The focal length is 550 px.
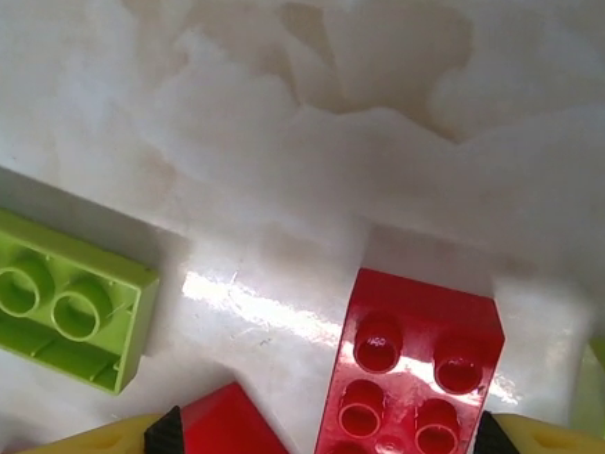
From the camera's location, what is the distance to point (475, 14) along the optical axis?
106mm

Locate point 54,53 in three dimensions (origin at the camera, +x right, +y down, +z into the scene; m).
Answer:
(-0.057, -0.040, 0.127)

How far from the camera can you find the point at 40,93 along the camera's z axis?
0.131 meters

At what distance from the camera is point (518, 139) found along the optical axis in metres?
0.111

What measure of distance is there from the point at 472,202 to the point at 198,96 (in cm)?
6.5

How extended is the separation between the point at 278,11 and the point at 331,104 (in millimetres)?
22

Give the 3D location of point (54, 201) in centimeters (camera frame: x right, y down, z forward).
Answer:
(-6.2, -0.6, 13.9)

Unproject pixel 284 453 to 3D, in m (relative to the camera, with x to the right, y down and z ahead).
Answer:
(-0.005, 0.060, 0.144)

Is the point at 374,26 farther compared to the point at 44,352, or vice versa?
the point at 44,352

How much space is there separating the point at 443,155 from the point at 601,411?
0.200 ft

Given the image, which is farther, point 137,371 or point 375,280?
point 137,371

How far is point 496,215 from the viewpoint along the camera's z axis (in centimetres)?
11.6

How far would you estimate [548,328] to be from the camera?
12.1 cm

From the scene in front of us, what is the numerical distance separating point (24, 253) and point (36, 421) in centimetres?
5.7

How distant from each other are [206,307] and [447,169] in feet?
0.223

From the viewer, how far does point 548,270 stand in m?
0.117

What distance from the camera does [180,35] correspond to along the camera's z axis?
12.0 centimetres

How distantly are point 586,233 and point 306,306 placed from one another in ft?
0.213

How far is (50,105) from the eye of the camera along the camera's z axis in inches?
5.17

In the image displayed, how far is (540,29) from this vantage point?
0.104 m

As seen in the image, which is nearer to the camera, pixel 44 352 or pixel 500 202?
pixel 500 202
